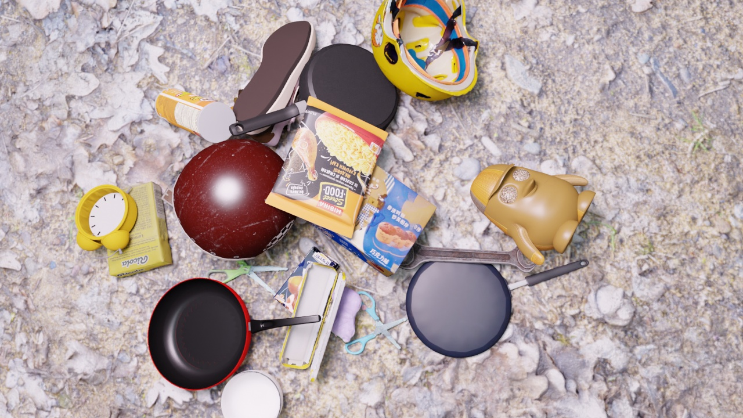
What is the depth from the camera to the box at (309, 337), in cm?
98.9
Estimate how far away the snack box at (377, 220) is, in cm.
100.1
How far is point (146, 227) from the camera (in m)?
1.075
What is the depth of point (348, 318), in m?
1.001
